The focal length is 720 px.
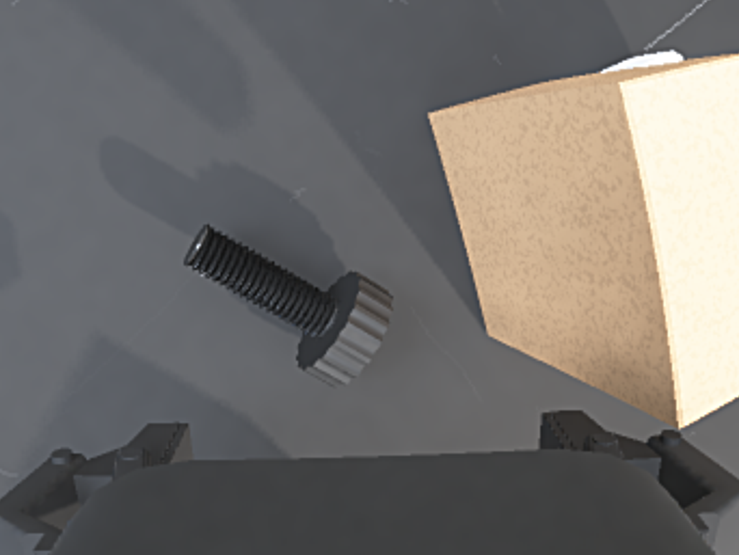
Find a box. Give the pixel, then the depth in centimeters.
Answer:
[634, 227], 12.7 centimeters

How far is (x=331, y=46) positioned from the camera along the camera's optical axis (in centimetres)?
18.7

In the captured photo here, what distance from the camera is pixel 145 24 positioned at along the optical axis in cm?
17.1

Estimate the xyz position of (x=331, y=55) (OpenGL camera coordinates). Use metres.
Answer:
(-0.010, 0.060, -0.187)

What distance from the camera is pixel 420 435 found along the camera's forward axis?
21.1 centimetres

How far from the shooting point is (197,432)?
190mm

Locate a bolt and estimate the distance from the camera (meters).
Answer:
(323, 316), 0.177 meters

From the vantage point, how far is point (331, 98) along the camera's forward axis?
0.620ft

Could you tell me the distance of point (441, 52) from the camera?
0.197 metres

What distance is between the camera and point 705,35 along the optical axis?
0.739 ft

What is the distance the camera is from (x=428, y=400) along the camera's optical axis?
210mm

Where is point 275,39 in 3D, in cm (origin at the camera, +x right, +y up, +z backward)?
(-2.4, 6.3, -18.2)
